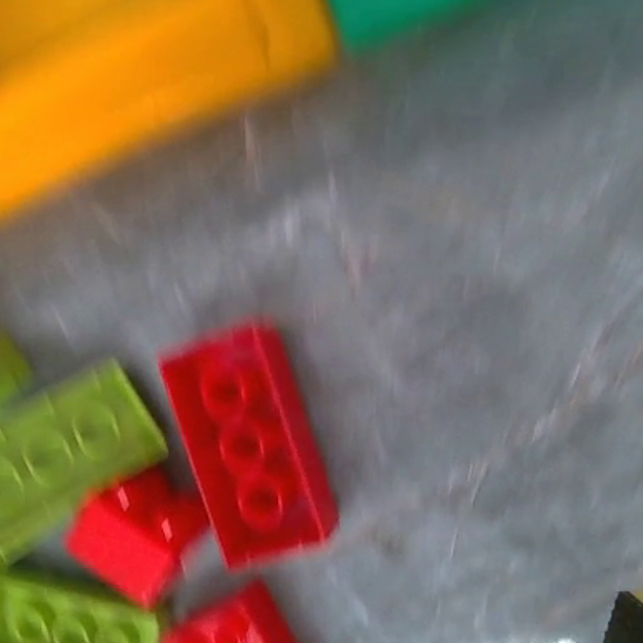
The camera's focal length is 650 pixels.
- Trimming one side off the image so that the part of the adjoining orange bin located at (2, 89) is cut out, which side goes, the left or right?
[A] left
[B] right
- A
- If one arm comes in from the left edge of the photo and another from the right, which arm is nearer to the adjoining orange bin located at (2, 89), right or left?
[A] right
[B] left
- B
